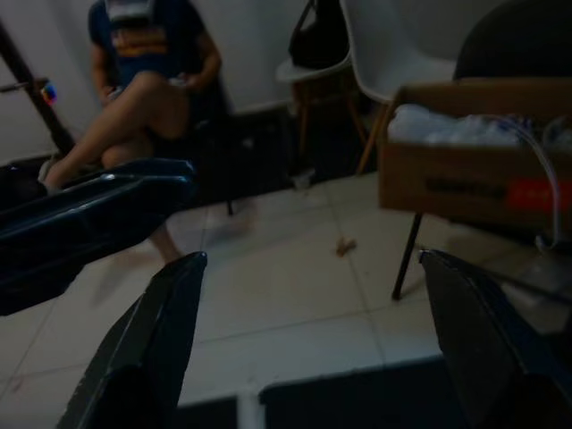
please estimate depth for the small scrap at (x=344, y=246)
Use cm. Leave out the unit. 124.0
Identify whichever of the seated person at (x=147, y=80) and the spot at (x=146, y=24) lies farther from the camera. spot at (x=146, y=24)
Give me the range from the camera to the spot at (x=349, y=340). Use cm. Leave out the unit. 95.3
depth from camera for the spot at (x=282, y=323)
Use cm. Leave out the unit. 104.1
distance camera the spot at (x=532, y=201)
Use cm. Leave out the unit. 61.2
